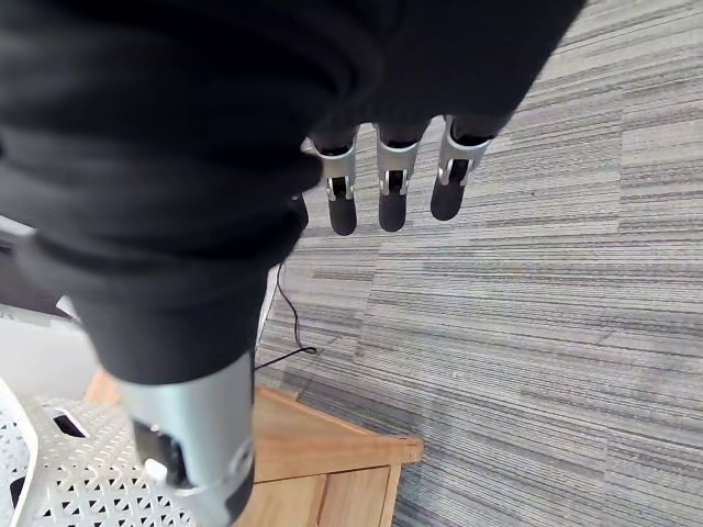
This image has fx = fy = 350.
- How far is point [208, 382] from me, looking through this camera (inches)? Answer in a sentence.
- Point [208, 382] lies at roughly 2.6 inches from the camera.
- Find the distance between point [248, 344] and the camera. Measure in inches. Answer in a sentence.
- Measured from the camera, point [248, 344] is 2.8 inches away.
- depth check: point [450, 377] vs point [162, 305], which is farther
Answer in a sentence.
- For point [450, 377] versus point [162, 305], the deeper object is point [450, 377].
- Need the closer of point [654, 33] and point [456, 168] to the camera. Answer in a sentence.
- Of the two, point [654, 33] and point [456, 168], the one nearest the camera is point [456, 168].
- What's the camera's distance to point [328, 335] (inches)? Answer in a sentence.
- From where the picture was taken, point [328, 335] is about 33.5 inches away.
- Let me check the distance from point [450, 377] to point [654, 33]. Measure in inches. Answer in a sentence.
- The distance from point [450, 377] to point [654, 33] is 27.5 inches.
